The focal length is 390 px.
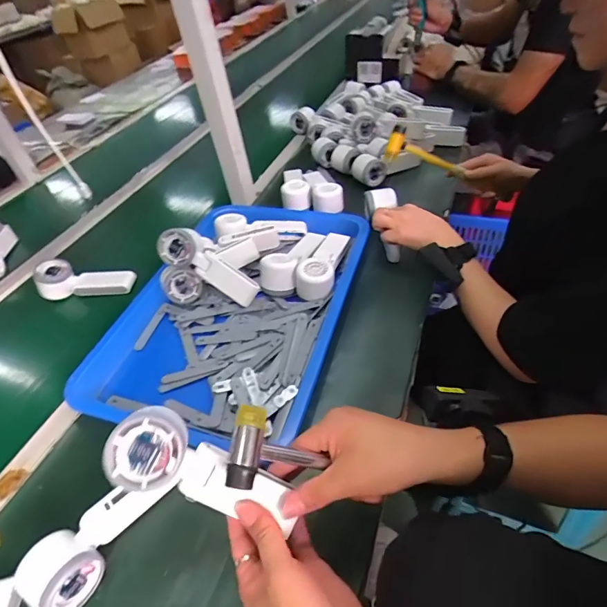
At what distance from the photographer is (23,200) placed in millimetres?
1177

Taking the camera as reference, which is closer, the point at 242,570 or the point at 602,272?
the point at 242,570

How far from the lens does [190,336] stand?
607 mm

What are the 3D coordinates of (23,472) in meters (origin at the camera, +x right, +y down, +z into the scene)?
(-0.345, 0.209, 0.485)

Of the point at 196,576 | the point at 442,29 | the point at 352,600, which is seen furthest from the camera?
the point at 442,29

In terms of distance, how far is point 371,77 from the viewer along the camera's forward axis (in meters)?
1.36

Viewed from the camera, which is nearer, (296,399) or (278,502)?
(278,502)

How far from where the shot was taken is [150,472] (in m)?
0.30

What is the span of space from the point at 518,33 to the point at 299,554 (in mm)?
1295

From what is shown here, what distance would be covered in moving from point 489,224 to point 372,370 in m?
0.98

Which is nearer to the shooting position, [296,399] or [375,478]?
[375,478]

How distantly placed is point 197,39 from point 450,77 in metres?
0.86

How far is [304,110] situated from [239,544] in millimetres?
1094

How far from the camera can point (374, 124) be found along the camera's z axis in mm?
900

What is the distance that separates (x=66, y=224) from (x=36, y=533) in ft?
3.65

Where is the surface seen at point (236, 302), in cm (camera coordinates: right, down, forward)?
(-10.7, -0.2, 63.1)

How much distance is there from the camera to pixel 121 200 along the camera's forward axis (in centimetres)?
101.7

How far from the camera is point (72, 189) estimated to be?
131.8 cm

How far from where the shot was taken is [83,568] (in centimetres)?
37.6

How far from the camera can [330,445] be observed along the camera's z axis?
0.33 meters

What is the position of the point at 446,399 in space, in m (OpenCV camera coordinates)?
(0.135, 0.091, 0.371)

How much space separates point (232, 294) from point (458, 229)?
0.98m

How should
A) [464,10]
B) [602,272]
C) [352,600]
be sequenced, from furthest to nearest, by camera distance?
[464,10], [602,272], [352,600]
